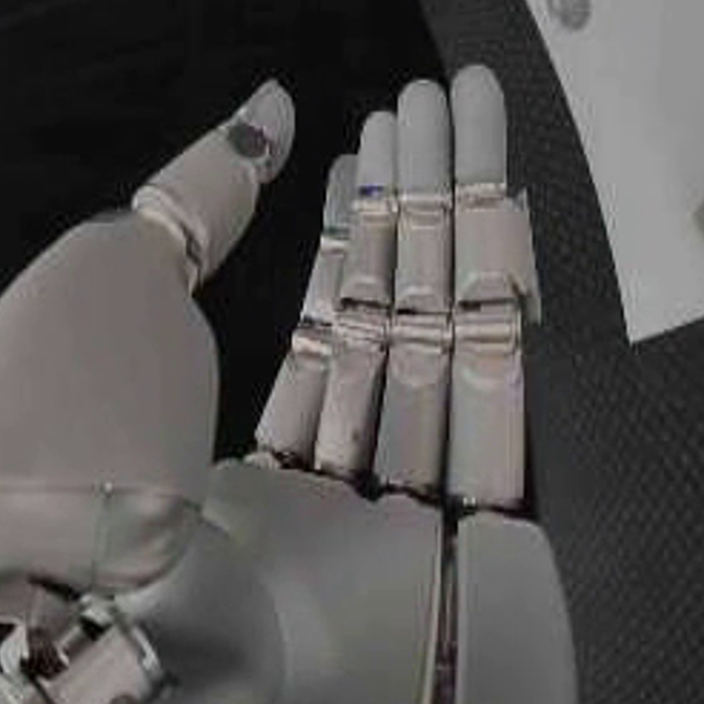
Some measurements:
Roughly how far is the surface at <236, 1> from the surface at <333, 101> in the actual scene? 36.6 centimetres
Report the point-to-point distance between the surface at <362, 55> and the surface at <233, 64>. 29.4 centimetres
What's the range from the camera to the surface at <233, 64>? 72.7 centimetres
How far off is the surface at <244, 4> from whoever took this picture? 76.0 centimetres
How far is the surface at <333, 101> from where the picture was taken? 73.4 centimetres
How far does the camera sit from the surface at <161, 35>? 72.7 centimetres
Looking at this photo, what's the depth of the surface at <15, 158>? 63.4 centimetres
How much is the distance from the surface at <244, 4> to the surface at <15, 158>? 66.9 centimetres
